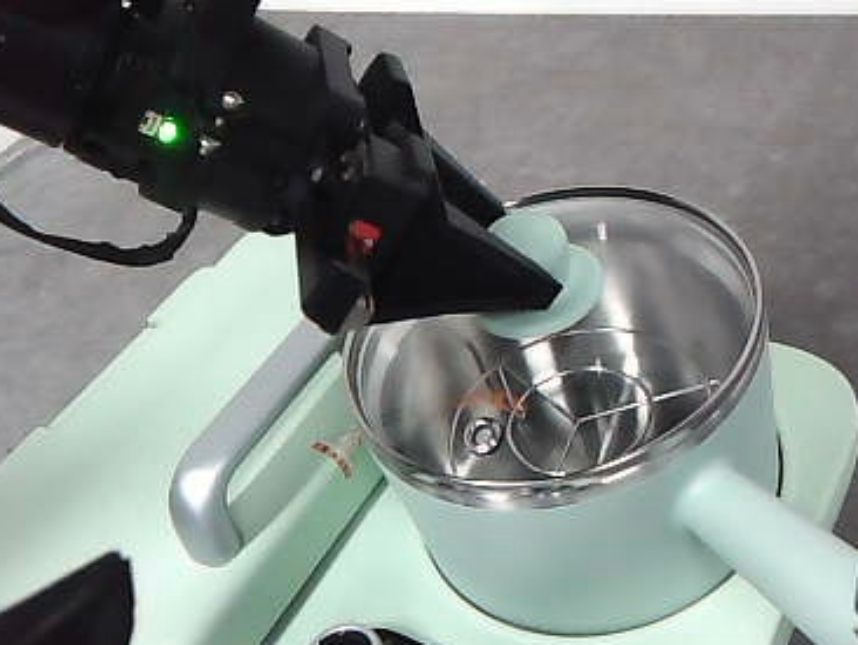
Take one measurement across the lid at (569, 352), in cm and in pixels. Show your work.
Real size ≈ 14.9 cm
Edge pixels: (406, 480), (728, 230)
Size in pixels = sqrt((728 - 406)^2 + (480 - 230)^2) = 408 px
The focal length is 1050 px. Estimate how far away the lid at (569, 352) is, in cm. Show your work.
Distance = focal length * real size / size in pixels = 1050 * 14.9 / 408 = 38.3 cm
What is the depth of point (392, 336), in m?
0.411
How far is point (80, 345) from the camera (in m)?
0.709
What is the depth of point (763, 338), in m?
0.361
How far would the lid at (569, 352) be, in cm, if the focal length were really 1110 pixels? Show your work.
Distance = focal length * real size / size in pixels = 1110 * 14.9 / 408 = 40.5 cm
